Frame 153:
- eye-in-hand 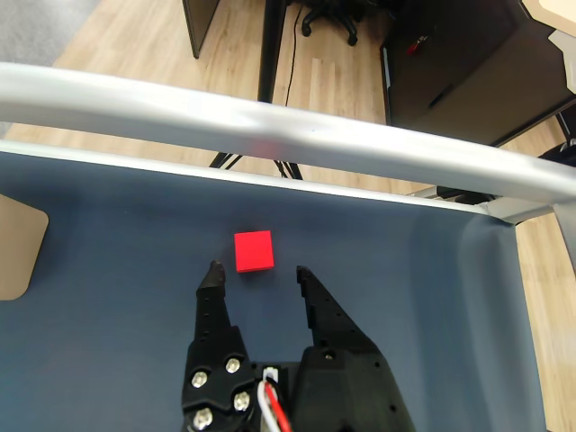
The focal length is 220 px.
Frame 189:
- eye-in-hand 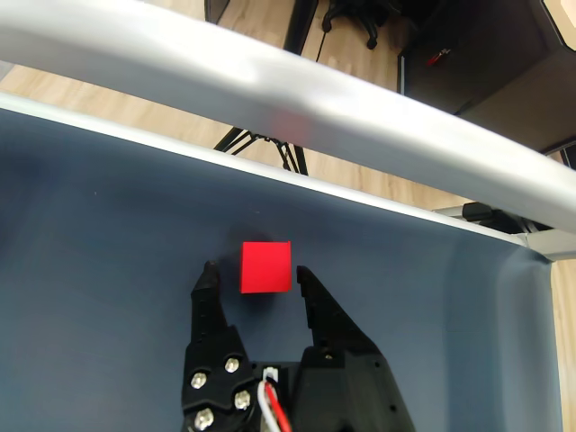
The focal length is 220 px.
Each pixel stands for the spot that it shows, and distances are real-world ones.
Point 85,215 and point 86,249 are 0.9 inches apart.
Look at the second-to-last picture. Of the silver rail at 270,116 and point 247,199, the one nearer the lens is the silver rail at 270,116.
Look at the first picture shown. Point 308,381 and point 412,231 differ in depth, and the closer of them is point 308,381.
